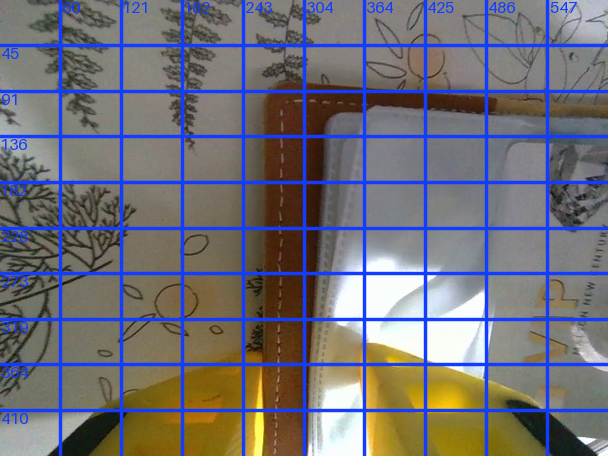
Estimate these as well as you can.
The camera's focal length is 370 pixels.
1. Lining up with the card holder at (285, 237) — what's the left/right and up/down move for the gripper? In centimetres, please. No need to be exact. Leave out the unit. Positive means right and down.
-1, -3
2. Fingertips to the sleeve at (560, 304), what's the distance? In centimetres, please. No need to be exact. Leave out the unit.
7
